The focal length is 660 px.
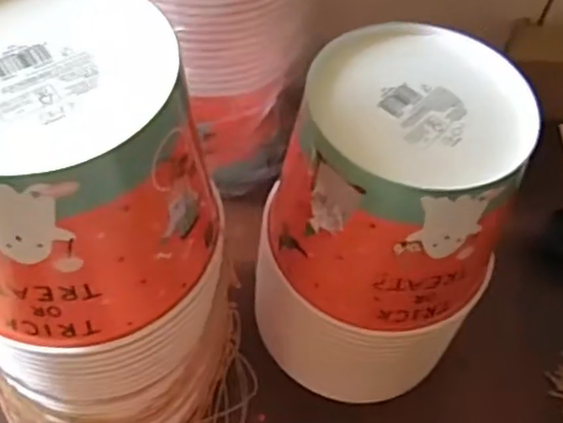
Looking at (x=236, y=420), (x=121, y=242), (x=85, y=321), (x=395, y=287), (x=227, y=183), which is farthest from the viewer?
(x=227, y=183)

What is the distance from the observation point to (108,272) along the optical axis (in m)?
0.322

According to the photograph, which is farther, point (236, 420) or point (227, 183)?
point (227, 183)

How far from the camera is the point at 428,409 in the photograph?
1.750 ft

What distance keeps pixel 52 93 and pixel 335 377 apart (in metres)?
0.330

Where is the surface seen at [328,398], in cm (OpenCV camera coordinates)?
(3.8, 14.9, 53.1)

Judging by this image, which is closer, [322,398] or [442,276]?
[442,276]

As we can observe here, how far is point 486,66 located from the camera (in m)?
0.401

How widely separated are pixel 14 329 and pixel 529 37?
1.942 ft

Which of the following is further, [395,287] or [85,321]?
[395,287]

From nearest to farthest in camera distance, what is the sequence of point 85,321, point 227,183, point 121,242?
point 121,242, point 85,321, point 227,183

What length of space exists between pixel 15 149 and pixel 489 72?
272 millimetres

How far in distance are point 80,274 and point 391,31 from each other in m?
0.236

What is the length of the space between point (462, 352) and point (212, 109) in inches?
11.42

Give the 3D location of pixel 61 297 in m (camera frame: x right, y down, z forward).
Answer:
(-0.107, 0.042, 0.324)

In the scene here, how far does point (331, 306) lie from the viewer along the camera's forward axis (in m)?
0.428

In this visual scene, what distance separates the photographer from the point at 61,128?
0.947 ft

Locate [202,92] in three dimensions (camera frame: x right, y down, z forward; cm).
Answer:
(-6.2, -9.3, 51.6)

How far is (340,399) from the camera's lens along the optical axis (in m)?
0.529

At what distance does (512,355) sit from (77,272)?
1.300 ft

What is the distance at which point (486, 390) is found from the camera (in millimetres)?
547

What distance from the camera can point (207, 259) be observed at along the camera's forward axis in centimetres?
39.5

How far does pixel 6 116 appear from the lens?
290 mm
